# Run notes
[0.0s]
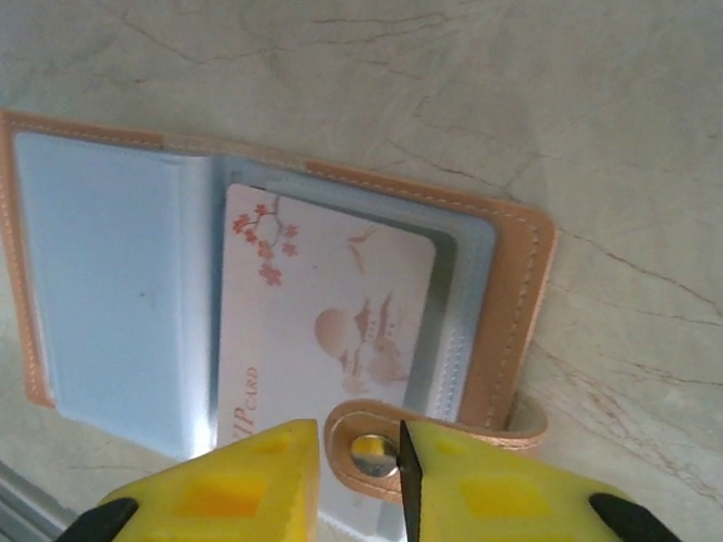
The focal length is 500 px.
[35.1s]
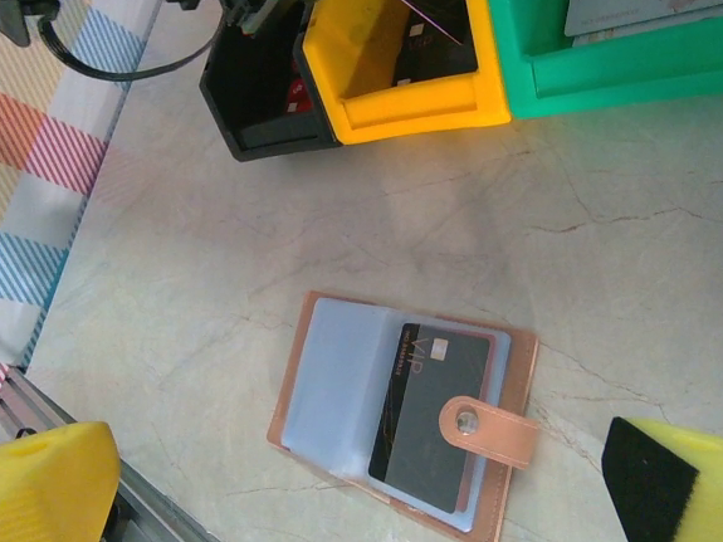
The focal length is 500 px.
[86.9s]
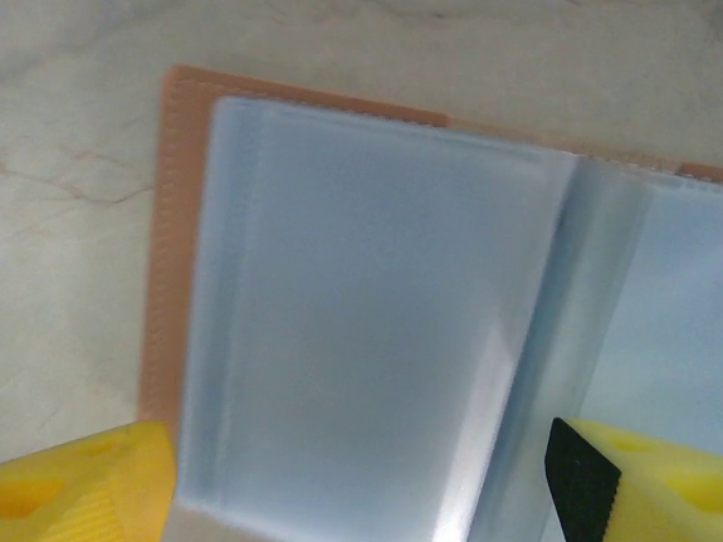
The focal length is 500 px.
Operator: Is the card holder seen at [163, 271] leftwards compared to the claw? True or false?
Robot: True
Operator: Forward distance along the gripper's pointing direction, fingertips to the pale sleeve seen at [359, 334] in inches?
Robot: Along the gripper's pointing direction, the pale sleeve seen at [359, 334] lies ahead of the fingertips by 0.5 in.
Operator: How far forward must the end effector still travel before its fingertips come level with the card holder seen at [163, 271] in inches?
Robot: The fingertips would come level with the card holder seen at [163, 271] after a forward move of 1.4 in.
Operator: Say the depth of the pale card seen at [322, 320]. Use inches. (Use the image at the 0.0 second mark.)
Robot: The z-distance from the camera to the pale card seen at [322, 320] is 4.7 in.
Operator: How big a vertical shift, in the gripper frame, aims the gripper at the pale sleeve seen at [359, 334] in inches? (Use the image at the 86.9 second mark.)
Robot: Aligning the fingers with the pale sleeve seen at [359, 334], as seen in the wrist camera, takes a vertical move of 0.6 in up.
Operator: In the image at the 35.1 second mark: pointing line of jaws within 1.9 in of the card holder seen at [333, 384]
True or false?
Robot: False
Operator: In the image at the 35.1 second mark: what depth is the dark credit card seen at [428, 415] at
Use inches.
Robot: The dark credit card seen at [428, 415] is at a depth of 10.1 in.
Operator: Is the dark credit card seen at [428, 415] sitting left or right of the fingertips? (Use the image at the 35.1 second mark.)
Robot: For alignment with the dark credit card seen at [428, 415], the direction of travel is right.
